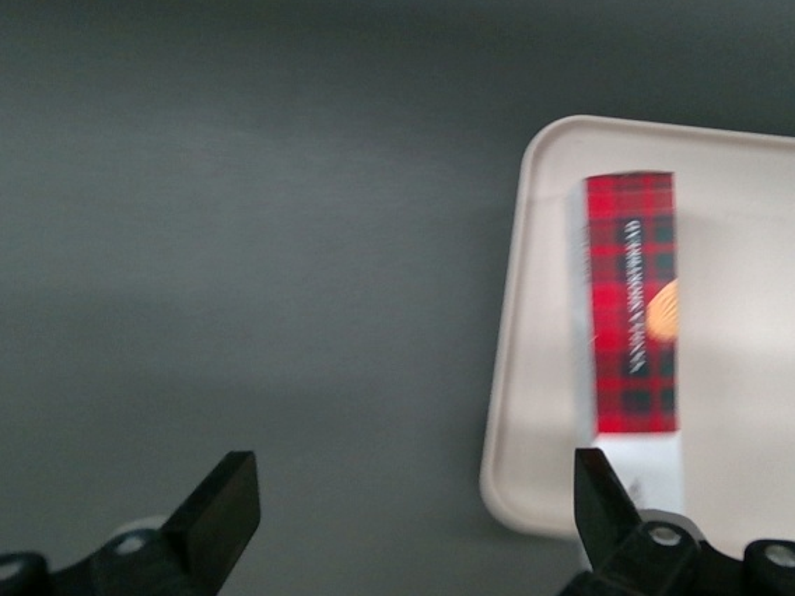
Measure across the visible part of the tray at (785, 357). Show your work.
Physical size ≈ 24.4 cm
Edge pixels: (689, 515), (732, 134)
Apparent size = √((732 − 689)² + (515 − 134)²) = 383 px
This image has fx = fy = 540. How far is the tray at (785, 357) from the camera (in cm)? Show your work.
Depth = focal length × physical size / apparent size = 540 × 24.4 / 383 = 34.4 cm
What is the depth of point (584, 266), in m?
0.25
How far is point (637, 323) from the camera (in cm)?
24.3
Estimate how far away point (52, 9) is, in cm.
37.2
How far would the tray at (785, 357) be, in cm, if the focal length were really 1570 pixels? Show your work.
Depth = focal length × physical size / apparent size = 1570 × 24.4 / 383 = 100.0 cm
